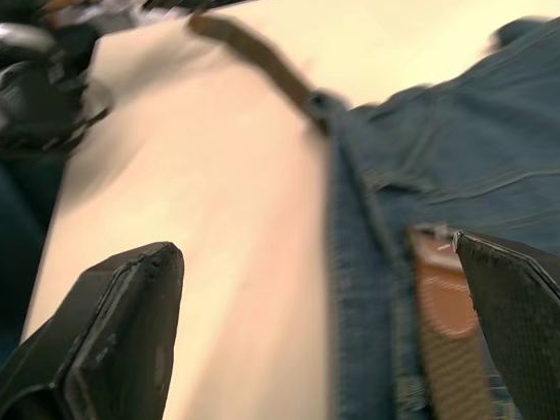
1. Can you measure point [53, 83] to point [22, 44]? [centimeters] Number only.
3.0
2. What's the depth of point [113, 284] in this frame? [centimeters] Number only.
6.9
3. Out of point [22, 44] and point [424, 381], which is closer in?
point [424, 381]
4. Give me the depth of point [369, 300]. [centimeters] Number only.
20.6
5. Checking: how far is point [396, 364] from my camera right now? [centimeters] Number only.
17.9
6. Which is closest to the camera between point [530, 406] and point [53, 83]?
point [530, 406]
